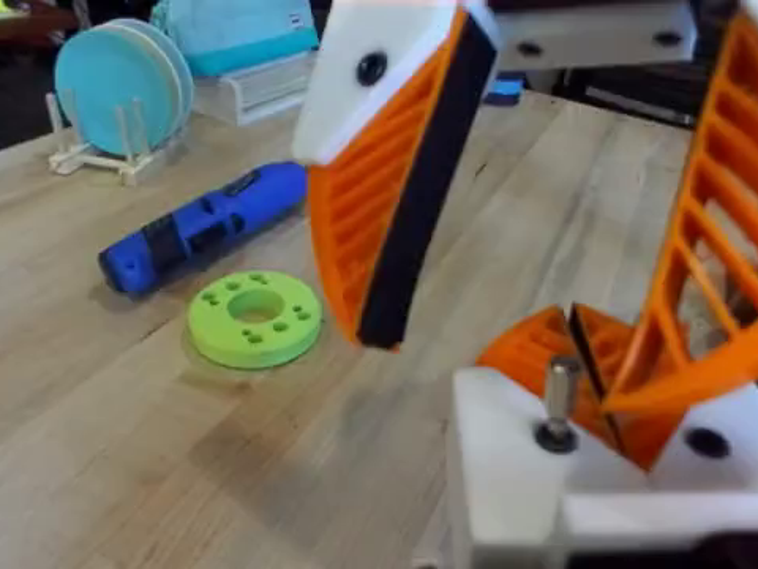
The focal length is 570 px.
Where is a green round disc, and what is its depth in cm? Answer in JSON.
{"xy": [256, 310], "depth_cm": 41.6}
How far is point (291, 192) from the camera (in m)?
0.52
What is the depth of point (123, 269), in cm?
40.0
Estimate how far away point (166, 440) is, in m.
0.33
